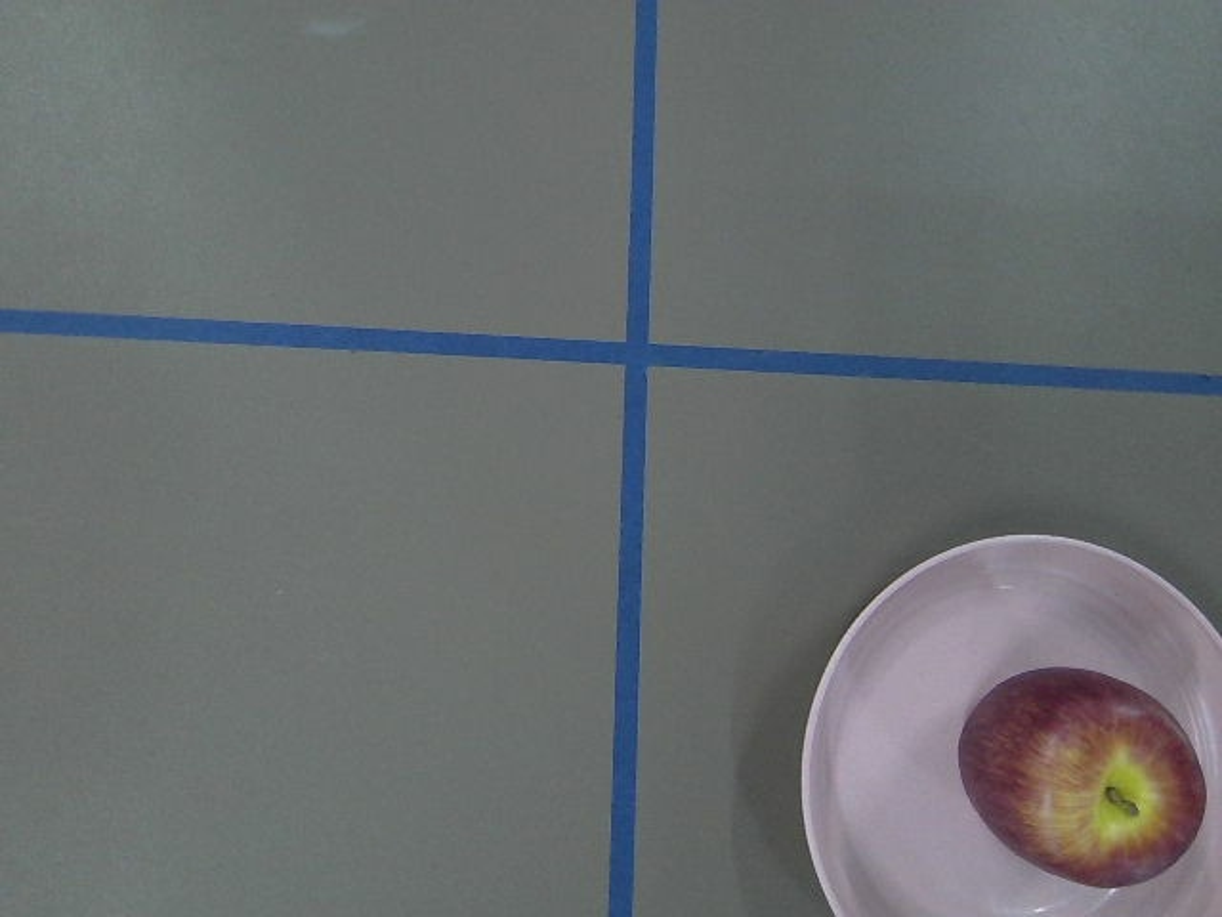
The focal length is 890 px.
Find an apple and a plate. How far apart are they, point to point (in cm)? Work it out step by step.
Apple: pixel (1079, 768), depth ~ 31.5 cm
Plate: pixel (995, 610), depth ~ 38.7 cm
Difference in the image plane ~ 4.5 cm
Depth difference = 38.7 - 31.5 = 7.2 cm
Total distance = sqrt(difference in the image plane**2 + depth difference**2) = sqrt(4.5**2 + 7.2**2) = 8.5 cm
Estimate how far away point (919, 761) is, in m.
0.38
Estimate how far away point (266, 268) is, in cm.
38.2
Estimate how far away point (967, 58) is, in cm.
42.0
